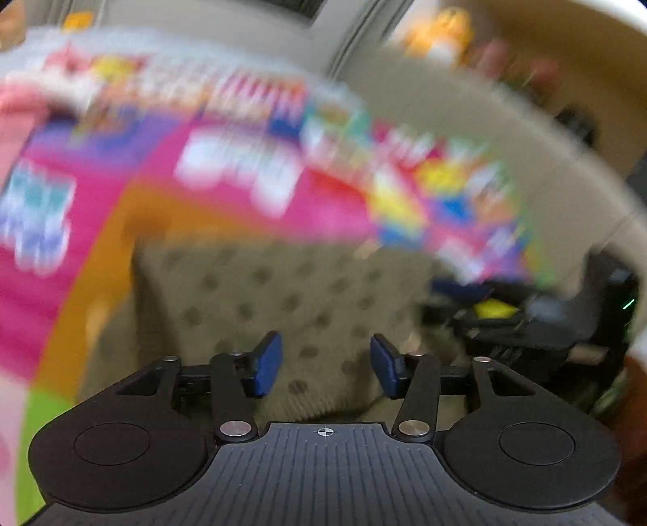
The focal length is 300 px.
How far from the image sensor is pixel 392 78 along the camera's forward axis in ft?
3.213

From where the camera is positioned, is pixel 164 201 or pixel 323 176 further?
pixel 323 176

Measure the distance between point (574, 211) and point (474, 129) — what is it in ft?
1.159

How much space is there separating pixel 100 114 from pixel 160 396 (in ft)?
1.298

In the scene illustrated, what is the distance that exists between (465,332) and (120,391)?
201 mm

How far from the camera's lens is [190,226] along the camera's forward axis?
0.231m

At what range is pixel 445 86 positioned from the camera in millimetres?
769

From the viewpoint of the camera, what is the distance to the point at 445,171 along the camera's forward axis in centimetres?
66.7

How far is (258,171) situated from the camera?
12.92 inches

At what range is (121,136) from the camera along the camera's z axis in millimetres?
259

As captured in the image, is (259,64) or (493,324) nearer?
(493,324)

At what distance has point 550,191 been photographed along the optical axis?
19.80 inches

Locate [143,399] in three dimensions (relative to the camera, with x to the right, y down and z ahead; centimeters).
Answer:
(-4.8, 3.5, 6.4)

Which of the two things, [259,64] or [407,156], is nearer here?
[407,156]

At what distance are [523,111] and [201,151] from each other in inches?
29.02

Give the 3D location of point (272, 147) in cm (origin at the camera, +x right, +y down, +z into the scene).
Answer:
(-7.2, -16.7, 39.3)

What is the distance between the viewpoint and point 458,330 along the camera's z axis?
0.658ft
